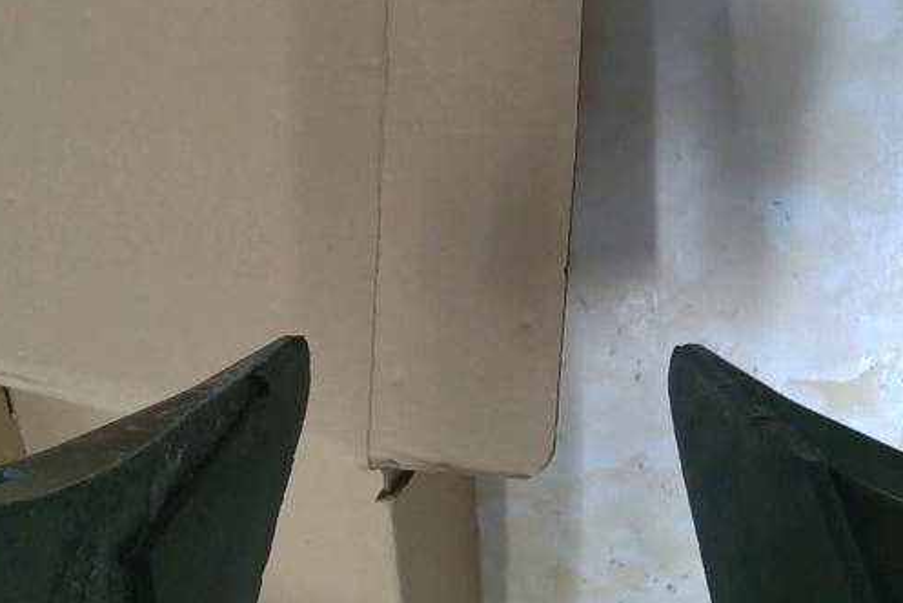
Distance the end effector must still advance to draw level with the box located at x=246, y=64? Report lengths in millimeters.
Answer: 96 mm
The box located at x=246, y=64, relative to the gripper: left side or right side?
Answer: Left
